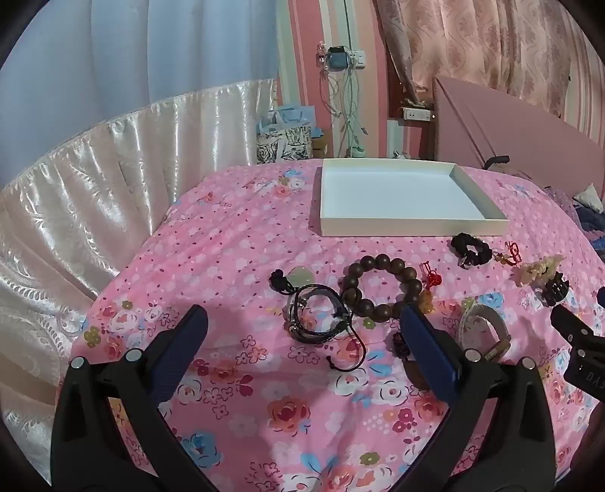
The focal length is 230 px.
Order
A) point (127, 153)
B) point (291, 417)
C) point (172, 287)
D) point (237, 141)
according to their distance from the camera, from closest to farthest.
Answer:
point (291, 417) < point (172, 287) < point (127, 153) < point (237, 141)

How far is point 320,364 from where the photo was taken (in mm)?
195

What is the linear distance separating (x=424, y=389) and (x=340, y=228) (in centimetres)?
23.3

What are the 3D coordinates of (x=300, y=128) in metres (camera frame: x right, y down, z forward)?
(-0.004, -0.403, 0.762)

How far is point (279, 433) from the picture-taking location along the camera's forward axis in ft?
0.48

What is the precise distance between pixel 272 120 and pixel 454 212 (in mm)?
994

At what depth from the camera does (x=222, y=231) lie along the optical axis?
1.193ft

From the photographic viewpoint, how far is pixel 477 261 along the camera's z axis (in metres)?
0.26

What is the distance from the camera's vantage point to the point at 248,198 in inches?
17.23

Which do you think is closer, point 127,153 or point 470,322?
point 470,322

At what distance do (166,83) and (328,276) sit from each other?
521mm

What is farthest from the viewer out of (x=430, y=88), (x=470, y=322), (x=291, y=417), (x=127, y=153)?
(x=430, y=88)

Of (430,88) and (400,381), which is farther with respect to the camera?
(430,88)

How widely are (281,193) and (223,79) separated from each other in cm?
40.8

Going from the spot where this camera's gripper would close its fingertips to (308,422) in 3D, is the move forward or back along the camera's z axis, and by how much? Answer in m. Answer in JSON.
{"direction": "forward", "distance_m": 0.020}

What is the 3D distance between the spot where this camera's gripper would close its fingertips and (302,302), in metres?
0.12

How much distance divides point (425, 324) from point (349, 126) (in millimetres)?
1183

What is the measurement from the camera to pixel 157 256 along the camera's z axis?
1.073ft

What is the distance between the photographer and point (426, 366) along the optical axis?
7.4cm

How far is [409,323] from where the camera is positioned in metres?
0.09

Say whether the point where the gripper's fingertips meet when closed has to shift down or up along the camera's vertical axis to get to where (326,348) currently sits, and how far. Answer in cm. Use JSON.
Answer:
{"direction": "down", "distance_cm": 6.8}

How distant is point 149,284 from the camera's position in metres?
0.27

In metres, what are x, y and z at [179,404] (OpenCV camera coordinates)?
(-0.119, 0.157, 0.163)

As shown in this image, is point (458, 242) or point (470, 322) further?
point (458, 242)

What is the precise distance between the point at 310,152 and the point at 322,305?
2.309ft

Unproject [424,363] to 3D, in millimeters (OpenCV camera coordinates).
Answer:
(49, 49, 75)

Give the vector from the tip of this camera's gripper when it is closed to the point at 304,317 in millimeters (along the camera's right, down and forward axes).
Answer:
(3, 45, 108)
